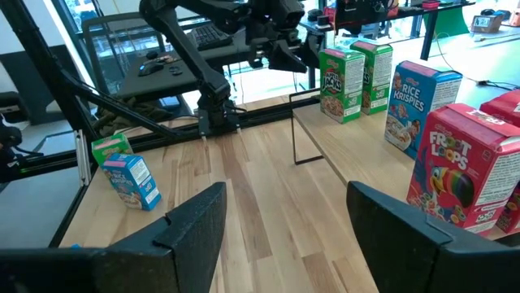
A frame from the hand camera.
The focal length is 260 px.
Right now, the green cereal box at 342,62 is 14.8in from the gripper tips.
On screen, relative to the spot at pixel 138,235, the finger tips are higher.
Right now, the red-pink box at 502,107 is 10.2in from the gripper tips.
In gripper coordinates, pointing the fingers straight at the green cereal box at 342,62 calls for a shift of 4.5in right and 1.3in up.
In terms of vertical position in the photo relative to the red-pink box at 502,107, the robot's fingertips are further down.
